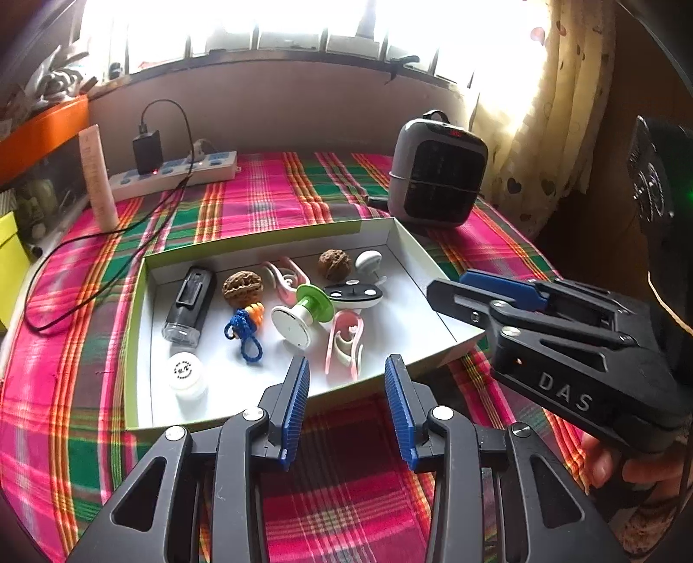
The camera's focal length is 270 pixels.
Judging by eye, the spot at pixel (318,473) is 129mm from the camera.
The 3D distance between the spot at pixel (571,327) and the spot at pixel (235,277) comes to 199mm.
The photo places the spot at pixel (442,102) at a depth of 513mm.
